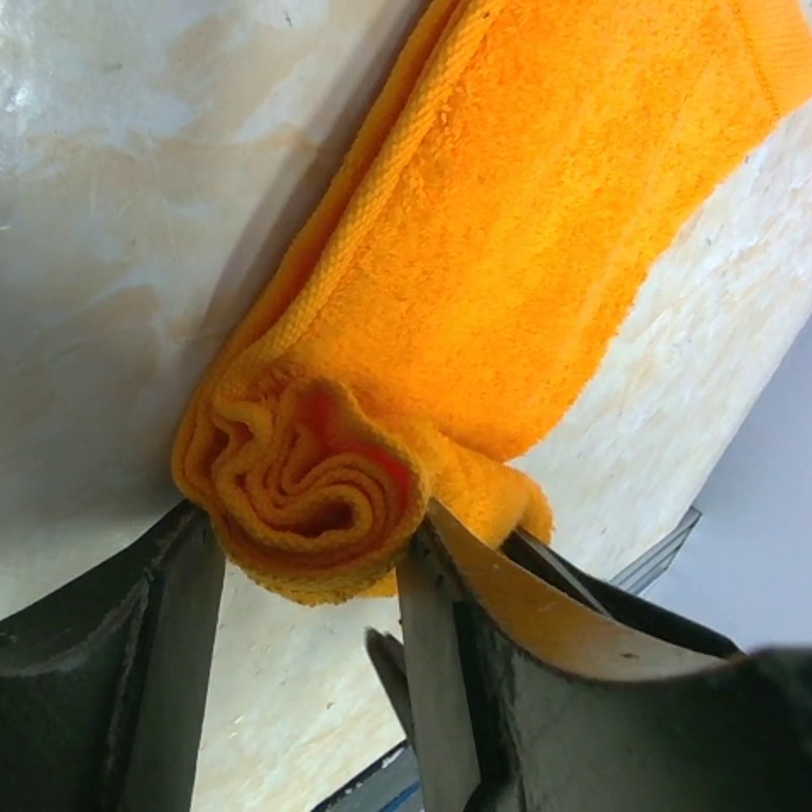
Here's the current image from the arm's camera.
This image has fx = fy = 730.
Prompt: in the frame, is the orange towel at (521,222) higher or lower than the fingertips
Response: higher

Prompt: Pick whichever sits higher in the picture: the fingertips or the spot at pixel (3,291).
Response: the spot at pixel (3,291)

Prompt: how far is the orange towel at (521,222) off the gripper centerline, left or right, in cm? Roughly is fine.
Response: right: 5 centimetres

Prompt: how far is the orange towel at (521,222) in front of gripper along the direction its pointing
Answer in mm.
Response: 53 millimetres

